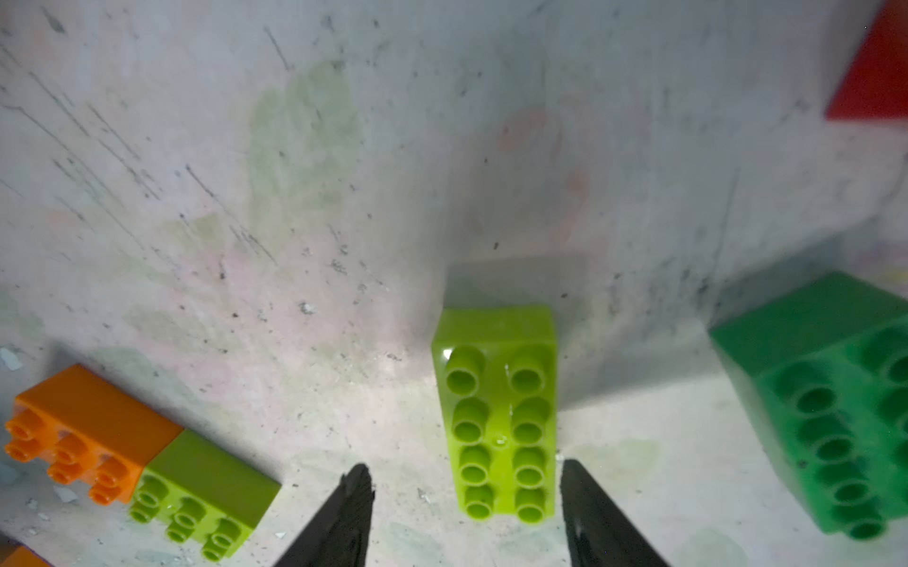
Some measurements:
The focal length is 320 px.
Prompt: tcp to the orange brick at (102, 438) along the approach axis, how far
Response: 2.3 cm

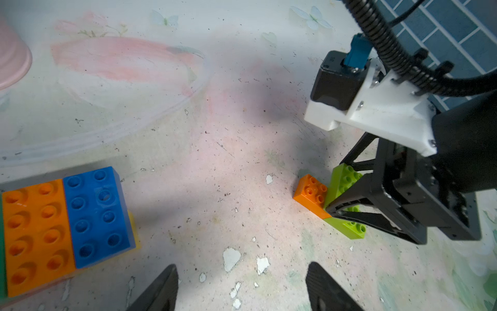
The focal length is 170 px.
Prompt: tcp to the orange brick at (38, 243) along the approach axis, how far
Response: 1.8 cm

